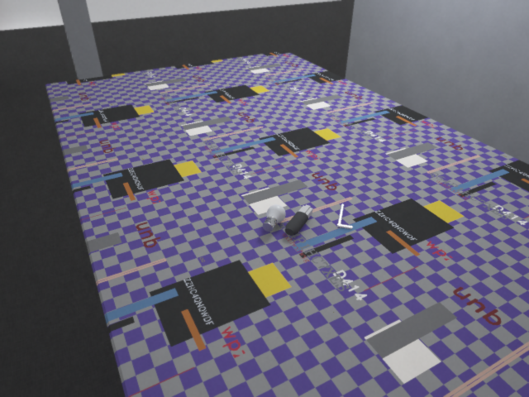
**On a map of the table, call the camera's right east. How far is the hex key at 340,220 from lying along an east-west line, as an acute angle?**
About 75 degrees

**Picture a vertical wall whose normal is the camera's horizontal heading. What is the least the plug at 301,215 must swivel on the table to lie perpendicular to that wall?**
About 29 degrees

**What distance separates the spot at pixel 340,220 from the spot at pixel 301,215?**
About 44 millimetres

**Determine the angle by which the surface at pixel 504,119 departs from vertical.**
About 0 degrees

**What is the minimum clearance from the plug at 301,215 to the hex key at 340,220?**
About 29 millimetres

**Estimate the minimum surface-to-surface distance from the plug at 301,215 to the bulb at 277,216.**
About 7 millimetres

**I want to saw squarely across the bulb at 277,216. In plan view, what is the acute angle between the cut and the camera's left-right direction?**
About 22 degrees

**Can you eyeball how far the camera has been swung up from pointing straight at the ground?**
About 55 degrees

